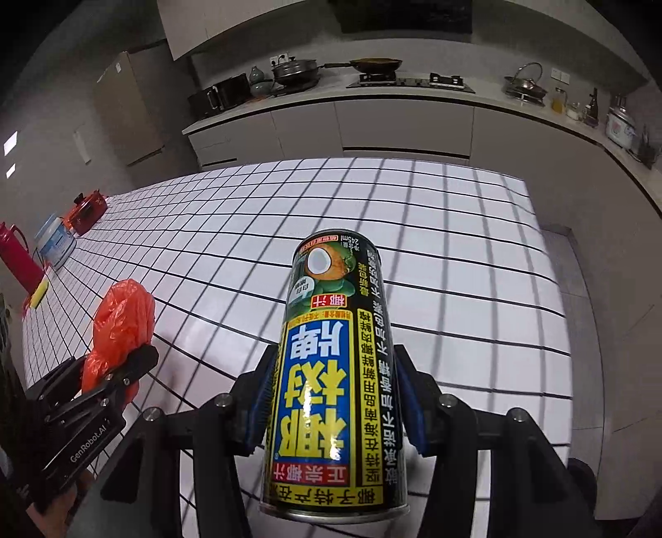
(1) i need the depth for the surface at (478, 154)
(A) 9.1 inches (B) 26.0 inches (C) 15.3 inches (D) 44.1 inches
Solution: D
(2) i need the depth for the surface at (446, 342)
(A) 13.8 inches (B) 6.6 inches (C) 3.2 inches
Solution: B
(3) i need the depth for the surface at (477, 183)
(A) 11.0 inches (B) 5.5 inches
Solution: A
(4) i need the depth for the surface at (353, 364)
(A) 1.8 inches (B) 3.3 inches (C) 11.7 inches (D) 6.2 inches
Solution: B
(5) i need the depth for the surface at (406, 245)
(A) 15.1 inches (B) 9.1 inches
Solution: B
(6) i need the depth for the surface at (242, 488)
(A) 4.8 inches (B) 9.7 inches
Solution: A
